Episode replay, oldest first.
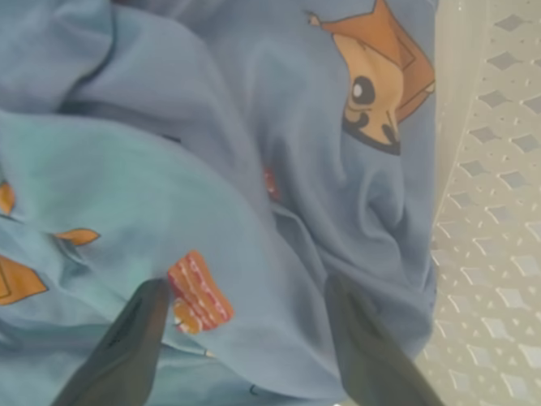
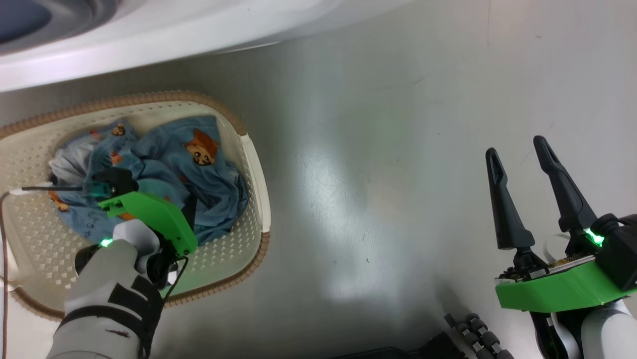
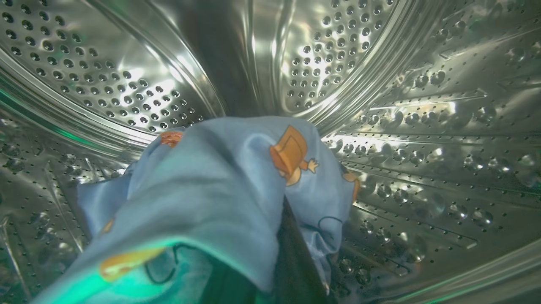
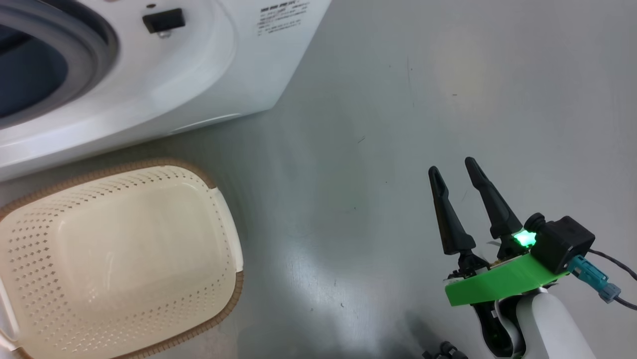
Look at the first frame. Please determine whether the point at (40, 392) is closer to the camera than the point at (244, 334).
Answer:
No
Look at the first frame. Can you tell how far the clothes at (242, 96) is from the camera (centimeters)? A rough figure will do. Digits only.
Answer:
10
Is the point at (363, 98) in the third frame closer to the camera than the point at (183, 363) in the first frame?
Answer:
No
